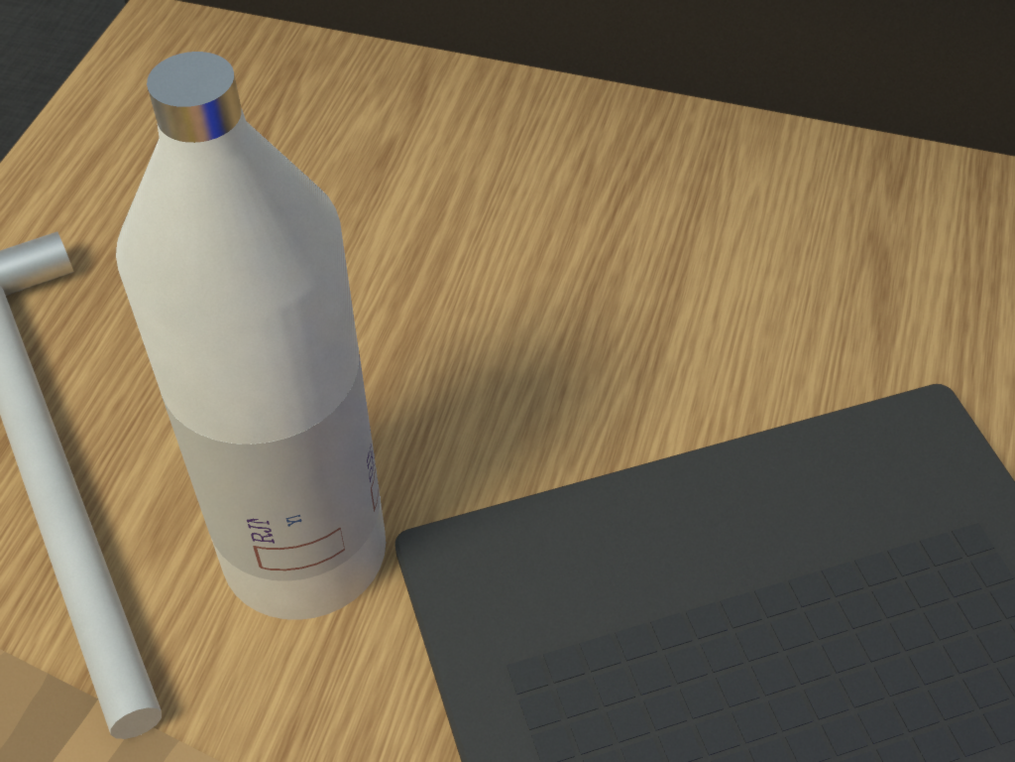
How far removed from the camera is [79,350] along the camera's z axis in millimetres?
778

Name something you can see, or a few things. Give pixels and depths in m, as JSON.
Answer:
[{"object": "bottle", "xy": [254, 347], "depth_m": 0.497}]

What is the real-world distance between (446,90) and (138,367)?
1.015ft

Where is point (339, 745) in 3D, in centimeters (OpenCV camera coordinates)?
(-8.1, 17.6, 62.4)

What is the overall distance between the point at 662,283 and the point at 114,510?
354 millimetres

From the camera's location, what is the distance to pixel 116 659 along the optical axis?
0.623 metres

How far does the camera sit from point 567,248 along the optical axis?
0.829m

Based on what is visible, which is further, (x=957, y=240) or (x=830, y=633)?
(x=957, y=240)

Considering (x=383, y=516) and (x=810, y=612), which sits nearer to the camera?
(x=810, y=612)

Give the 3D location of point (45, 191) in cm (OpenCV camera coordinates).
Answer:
(-30.8, -12.6, 86.3)

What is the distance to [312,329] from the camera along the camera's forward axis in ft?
1.672

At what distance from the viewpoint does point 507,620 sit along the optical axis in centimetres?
65.2

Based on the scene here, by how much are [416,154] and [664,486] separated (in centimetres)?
31.7

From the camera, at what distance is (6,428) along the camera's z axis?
2.352 ft

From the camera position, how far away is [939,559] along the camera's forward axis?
67.2 centimetres

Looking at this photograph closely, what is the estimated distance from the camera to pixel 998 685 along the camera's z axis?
2.061 ft

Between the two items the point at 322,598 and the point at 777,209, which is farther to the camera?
the point at 777,209

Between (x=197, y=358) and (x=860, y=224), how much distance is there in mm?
497
